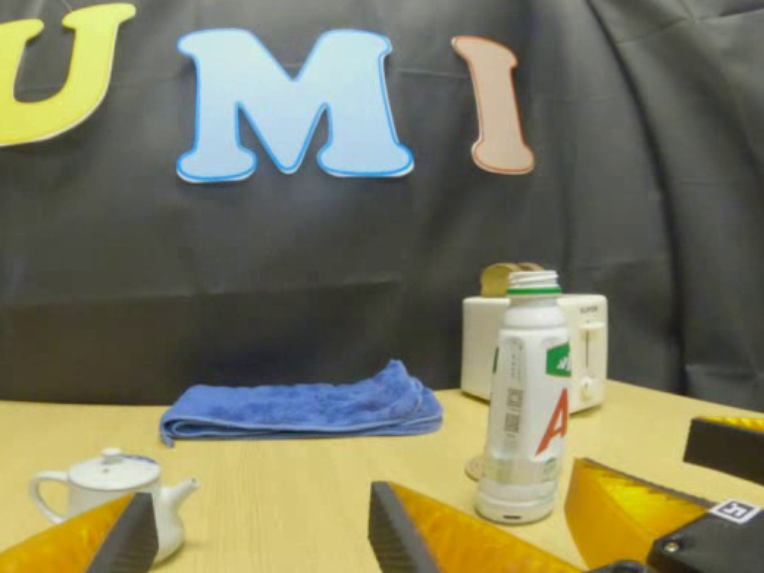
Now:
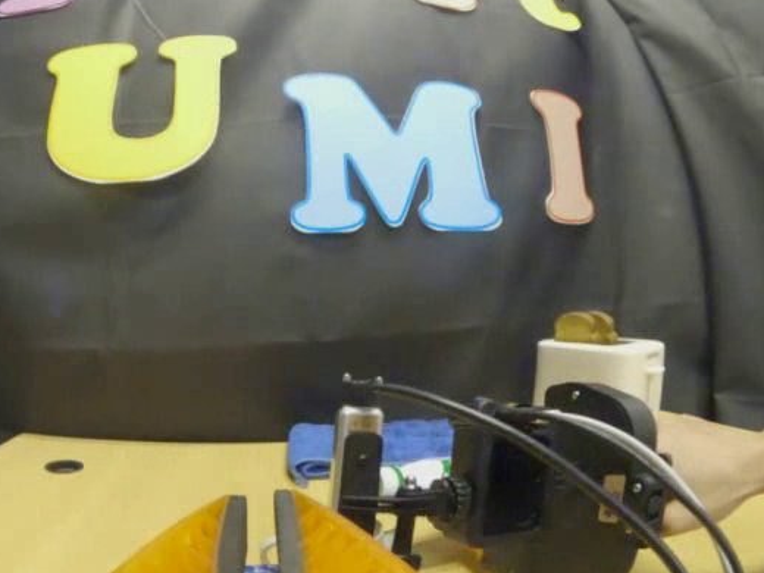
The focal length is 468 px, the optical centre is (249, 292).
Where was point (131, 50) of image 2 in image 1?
[39, 24]
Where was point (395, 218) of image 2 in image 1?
[290, 164]
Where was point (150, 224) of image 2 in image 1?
[45, 183]
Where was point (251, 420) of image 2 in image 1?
[145, 381]
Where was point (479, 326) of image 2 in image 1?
[394, 281]
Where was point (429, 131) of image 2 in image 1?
[331, 77]
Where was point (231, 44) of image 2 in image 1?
[130, 10]
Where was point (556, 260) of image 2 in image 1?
[488, 213]
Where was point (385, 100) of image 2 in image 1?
[284, 50]
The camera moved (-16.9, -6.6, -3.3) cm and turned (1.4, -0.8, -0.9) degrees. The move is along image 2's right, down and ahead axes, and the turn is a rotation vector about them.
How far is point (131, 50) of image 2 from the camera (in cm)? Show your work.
Match in image 1: (39, 24)
Lens distortion: too large to triangulate
Depth ≈ 78.4 cm
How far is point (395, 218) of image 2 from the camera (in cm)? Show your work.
Match in image 1: (290, 164)
Lens distortion: too large to triangulate
Depth ≈ 76.3 cm
